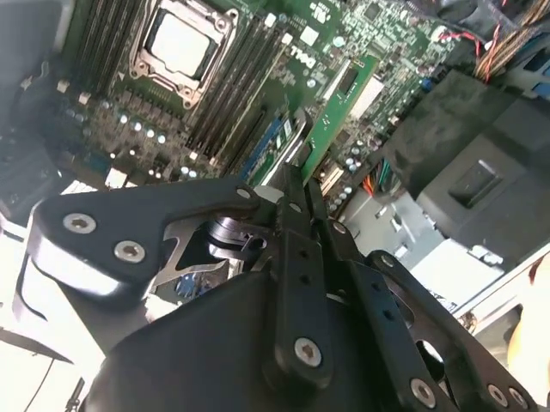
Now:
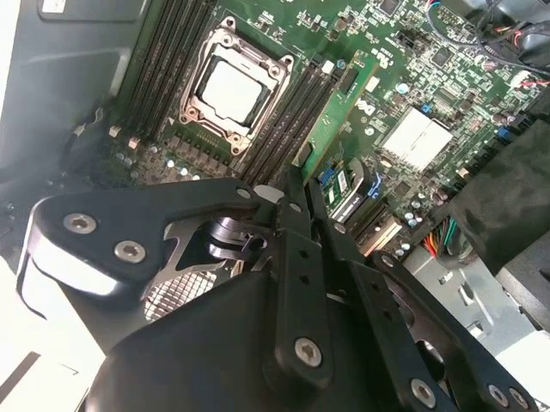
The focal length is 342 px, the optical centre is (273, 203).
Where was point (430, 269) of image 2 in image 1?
[368, 207]
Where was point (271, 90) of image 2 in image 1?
[218, 44]
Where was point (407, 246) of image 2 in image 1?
[349, 190]
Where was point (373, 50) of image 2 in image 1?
[311, 4]
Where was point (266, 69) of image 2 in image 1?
[213, 23]
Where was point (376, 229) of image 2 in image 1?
[322, 175]
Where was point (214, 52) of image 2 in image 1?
[160, 5]
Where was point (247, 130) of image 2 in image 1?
[198, 83]
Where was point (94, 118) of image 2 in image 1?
[40, 72]
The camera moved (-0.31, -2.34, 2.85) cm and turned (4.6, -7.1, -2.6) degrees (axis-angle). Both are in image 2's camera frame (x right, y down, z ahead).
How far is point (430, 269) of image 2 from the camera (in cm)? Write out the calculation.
Same point in image 1: (368, 207)
Lens distortion: small
With the camera's turn undone = (368, 207) rotated by (-4.6, 7.1, 2.6) degrees = (415, 241)
Parallax in y = 241 − 269 = -28 px
Pixels from centre = 241 − 203 = 38 px
Depth = (focal length × move down − pixels from centre × move ahead) ÷ parallax = (342 × (-2.34) − 38 × 2.85) ÷ (-28) = (-800.28 − 108.3) ÷ (-28) = -908.58 ÷ (-28) = 32.4 cm
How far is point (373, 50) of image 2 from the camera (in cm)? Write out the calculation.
Same point in image 1: (311, 4)
Lens distortion: small
With the camera's turn undone = (311, 4) rotated by (-4.6, 7.1, 2.6) degrees = (360, 38)
Parallax in x = 360 − 373 = -13 px
Pixels from centre = 360 − 273 = 87 px
Depth = (focal length × move right − pixels from centre × move ahead) ÷ parallax = (342 × (-0.31) − 87 × 2.85) ÷ (-13) = (-106.02 − 247.95) ÷ (-13) = -353.97 ÷ (-13) = 27.2 cm
